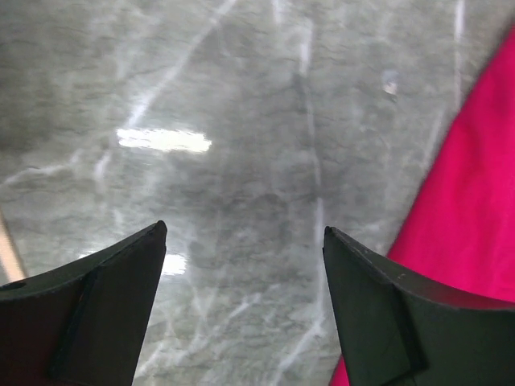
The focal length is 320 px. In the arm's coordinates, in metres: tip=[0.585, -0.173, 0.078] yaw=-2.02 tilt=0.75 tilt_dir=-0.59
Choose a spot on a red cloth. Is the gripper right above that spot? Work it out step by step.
Red cloth: pixel (456, 236)
Where the gripper would land: (236, 209)
Error right in the image ≈ 0.150 m
Error up in the image ≈ -0.020 m
Image right, in the arm's axes = (cos(yaw), sin(yaw)) = (cos(-2.02), sin(-2.02)) = (-0.434, -0.901)
Image up, in the arm's axes = (-sin(yaw), cos(yaw)) = (0.901, -0.434)
Move = error right * image right + error up * image up = 0.150 * (-0.434, -0.901) + (-0.020) * (0.901, -0.434) = (-0.083, -0.126) m
Target = tip + move = (0.585, -0.173) + (-0.083, -0.126) = (0.502, -0.299) m
Length of the move = sqrt((-0.083)^2 + (-0.126)^2) = 0.151 m
Lined up (within 0.02 m)? 0.151 >= 0.02, so no
